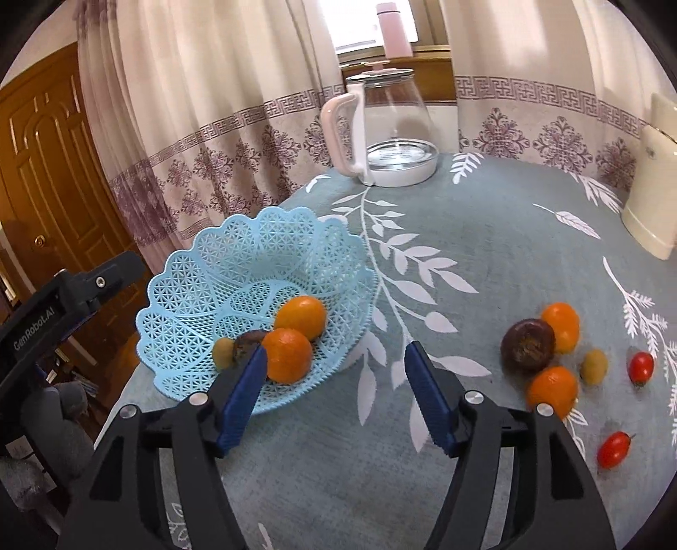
For this image, determine the depth of pixel 282,369. In centimetres, please. Tell me briefly.
Answer: In this image, the depth of pixel 282,369 is roughly 16.4cm.
How far into the scene is pixel 157,92, counting from the camera (centimetres)? Tell me briefly.
Answer: Pixel 157,92 has a depth from the camera of 65.3cm.
Looking at this photo, is pixel 262,129 or pixel 221,321 farther from where the picture was taken? Use a full sentence.
Answer: Comparing how far pixel 262,129 and pixel 221,321 are from the camera, the farther is pixel 262,129.
How far from the camera would you say pixel 425,437 is (centimetres)? Tell me briefly.
Answer: Judging by eye, pixel 425,437 is 14.0cm from the camera.
